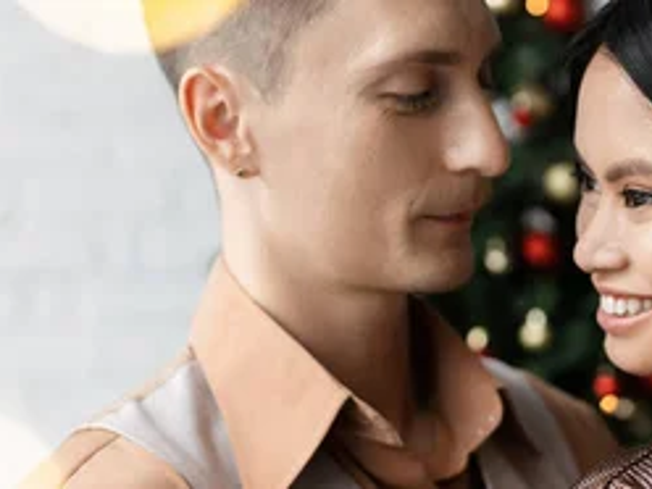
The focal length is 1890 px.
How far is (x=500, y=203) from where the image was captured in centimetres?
272

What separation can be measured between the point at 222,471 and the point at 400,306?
32cm

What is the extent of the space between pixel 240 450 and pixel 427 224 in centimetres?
29

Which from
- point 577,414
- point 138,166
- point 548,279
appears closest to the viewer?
point 577,414

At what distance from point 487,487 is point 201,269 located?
1951mm

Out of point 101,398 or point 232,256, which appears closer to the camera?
point 232,256

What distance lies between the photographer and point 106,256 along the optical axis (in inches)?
151

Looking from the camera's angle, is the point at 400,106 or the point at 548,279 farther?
the point at 548,279

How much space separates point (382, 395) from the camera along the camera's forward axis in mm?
1921

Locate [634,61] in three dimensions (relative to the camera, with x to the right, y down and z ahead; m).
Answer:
(0.24, -0.14, 1.48)

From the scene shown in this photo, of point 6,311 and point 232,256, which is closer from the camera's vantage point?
point 232,256

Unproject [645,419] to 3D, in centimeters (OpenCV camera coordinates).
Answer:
(46, 25, 269)

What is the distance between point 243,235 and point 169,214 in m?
1.92

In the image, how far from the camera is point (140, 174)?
3.79m

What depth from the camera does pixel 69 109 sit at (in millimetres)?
3813

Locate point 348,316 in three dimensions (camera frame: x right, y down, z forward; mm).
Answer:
(22, 71, 1875)

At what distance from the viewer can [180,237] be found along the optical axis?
3801 mm

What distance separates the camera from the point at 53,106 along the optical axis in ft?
12.5

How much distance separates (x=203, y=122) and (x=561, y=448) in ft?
1.77

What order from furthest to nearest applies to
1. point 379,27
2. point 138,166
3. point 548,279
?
point 138,166 → point 548,279 → point 379,27

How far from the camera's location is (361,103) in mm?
1799

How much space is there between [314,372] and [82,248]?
2.08 m

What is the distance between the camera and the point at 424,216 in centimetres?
183
